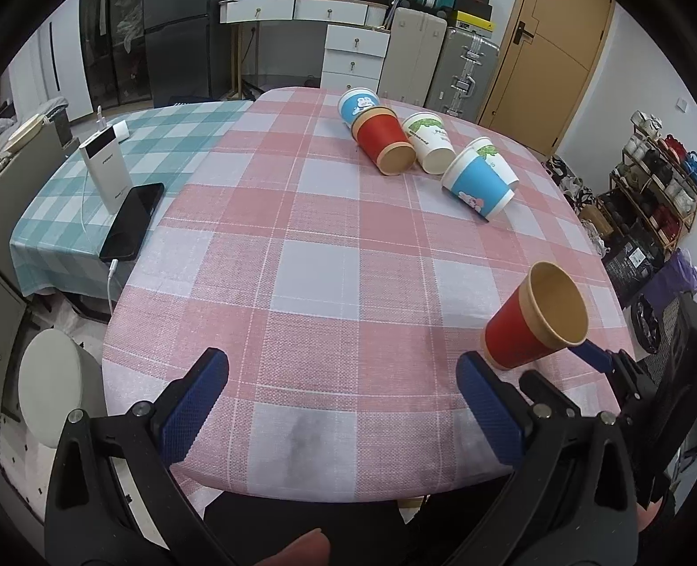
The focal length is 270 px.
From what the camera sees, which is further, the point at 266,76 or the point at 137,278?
the point at 266,76

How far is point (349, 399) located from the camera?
18.6cm

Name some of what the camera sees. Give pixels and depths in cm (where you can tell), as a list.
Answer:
- black phone (132,219): 33.1 cm
- round stool (50,383)
- white power bank (103,169)

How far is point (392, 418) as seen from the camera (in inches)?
7.19

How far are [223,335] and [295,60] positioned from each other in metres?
2.163

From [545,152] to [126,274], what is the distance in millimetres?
3126

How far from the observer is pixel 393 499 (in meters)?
0.154

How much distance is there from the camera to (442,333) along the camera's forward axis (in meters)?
0.229

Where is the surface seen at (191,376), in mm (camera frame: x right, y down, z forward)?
(-56, 35, 83)

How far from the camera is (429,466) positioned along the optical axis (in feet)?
0.534

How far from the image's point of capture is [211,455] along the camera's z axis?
14.4 cm

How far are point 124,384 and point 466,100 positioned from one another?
1.898 meters

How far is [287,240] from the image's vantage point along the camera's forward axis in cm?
25.6

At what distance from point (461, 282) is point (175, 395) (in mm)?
260

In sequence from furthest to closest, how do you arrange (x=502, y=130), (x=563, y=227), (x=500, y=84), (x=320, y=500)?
1. (x=502, y=130)
2. (x=500, y=84)
3. (x=563, y=227)
4. (x=320, y=500)

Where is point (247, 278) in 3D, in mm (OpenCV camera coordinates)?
(-88, -3, 227)

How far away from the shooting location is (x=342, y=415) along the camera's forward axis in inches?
7.06

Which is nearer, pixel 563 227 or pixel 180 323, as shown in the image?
pixel 180 323
